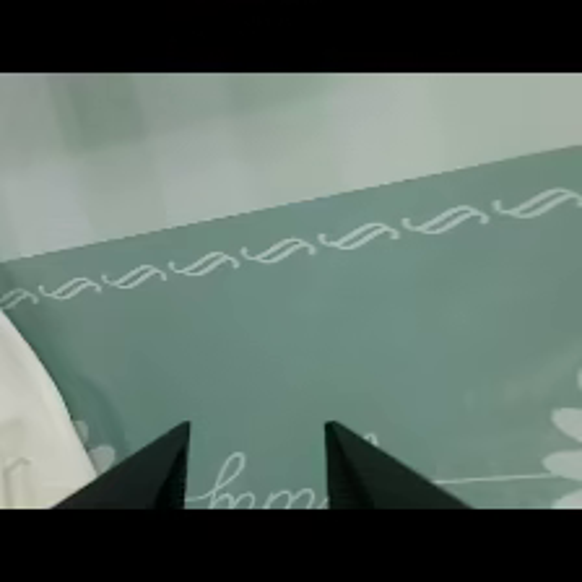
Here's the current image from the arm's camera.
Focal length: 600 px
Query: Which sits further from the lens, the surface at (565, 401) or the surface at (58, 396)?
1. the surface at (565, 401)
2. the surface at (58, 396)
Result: 2
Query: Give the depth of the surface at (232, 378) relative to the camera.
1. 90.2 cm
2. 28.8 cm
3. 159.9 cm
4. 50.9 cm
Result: 2
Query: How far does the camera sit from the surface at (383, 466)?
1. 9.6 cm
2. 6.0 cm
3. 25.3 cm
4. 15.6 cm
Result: 4
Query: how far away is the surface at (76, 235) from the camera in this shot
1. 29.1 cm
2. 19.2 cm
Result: 1
